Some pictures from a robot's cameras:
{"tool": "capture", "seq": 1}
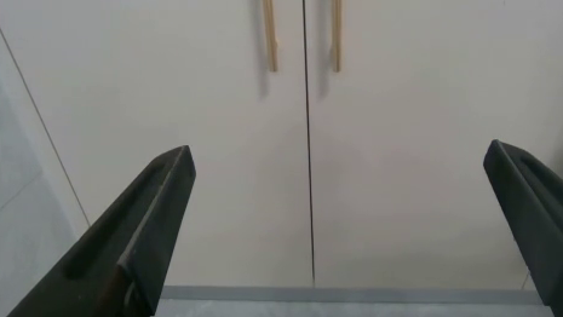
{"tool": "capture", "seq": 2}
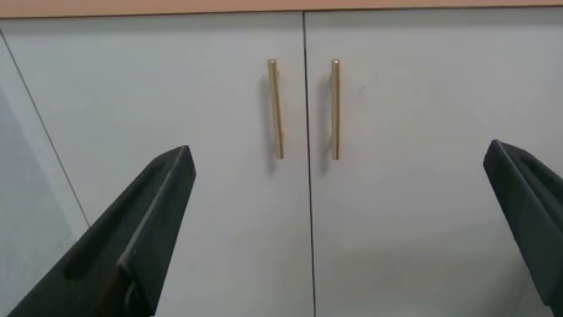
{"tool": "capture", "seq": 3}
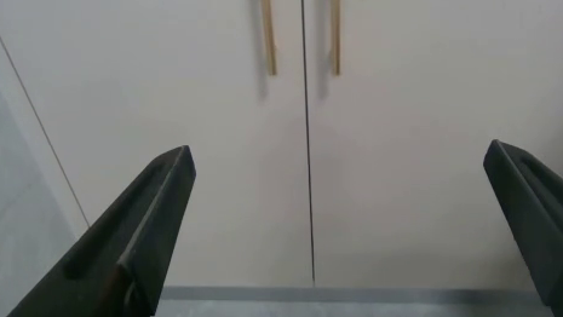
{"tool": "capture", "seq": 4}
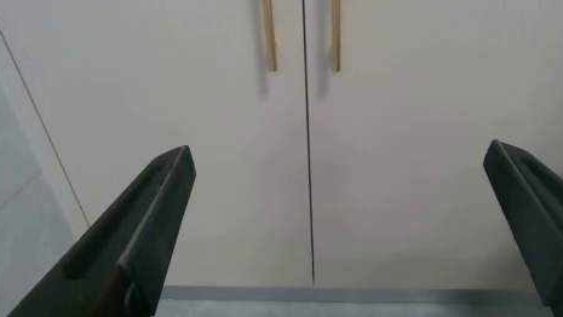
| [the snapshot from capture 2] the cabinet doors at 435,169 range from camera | 594 mm |
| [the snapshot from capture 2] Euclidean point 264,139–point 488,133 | 326 mm |
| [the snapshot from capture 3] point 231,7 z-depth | 495 mm |
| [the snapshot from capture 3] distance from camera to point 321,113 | 562 mm |
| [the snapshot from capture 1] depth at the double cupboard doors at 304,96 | 554 mm |
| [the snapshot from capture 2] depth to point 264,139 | 595 mm |
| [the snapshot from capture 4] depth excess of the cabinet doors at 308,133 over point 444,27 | 104 mm |
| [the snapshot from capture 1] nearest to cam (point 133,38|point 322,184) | Point 133,38 |
